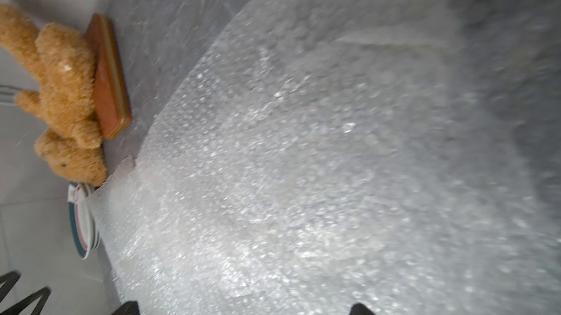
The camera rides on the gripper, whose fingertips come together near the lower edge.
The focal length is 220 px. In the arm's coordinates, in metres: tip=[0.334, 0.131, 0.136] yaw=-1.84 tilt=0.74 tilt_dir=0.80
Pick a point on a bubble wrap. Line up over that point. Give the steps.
Bubble wrap: pixel (327, 183)
Spot straight below the gripper: (336, 236)
Error right in the image ≈ -0.009 m
Error up in the image ≈ 0.043 m
Image right, in the arm's axes = (cos(yaw), sin(yaw)) = (cos(-1.84), sin(-1.84)) = (-0.266, -0.964)
Image up, in the arm's axes = (-sin(yaw), cos(yaw)) = (0.964, -0.266)
Move = error right × image right + error up × image up = -0.009 × (-0.266, -0.964) + 0.043 × (0.964, -0.266) = (0.044, -0.003) m
New position = tip + move = (0.334, 0.131) + (0.044, -0.003) = (0.378, 0.128) m
Length of the move = √(0.044² + (-0.003)²) = 0.044 m
Already lined up (within 0.02 m)? 0.044 ≥ 0.02, so no
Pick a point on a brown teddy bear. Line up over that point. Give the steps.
Brown teddy bear: pixel (55, 54)
Spot straight below the gripper: (336, 236)
Error right in the image ≈ -0.397 m
Error up in the image ≈ 0.208 m
Image right, in the arm's axes = (cos(yaw), sin(yaw)) = (cos(-1.84), sin(-1.84)) = (-0.266, -0.964)
Image up, in the arm's axes = (-sin(yaw), cos(yaw)) = (0.964, -0.266)
Move = error right × image right + error up × image up = -0.397 × (-0.266, -0.964) + 0.208 × (0.964, -0.266) = (0.306, 0.327) m
New position = tip + move = (0.334, 0.131) + (0.306, 0.327) = (0.640, 0.458) m
Length of the move = √(0.306² + 0.327²) = 0.448 m
Already lined up (within 0.02 m)? 0.448 ≥ 0.02, so no
